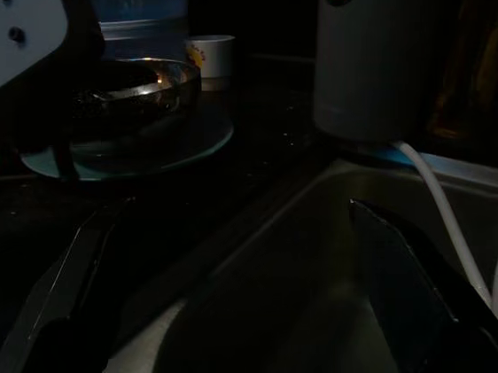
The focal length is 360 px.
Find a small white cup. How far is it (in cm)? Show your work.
Pixel: (209, 51)
Opposite edges: (187, 56), (232, 56)
Apparent size = 232 - 187 = 45 px
Physical size ≈ 7.3 cm
Depth = focal length * physical size / apparent size = 360 * 7.3 / 45 = 58.4 cm
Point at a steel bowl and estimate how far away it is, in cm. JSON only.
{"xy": [135, 104], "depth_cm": 31.0}
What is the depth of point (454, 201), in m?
0.356
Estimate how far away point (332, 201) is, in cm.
39.3
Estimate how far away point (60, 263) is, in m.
0.074
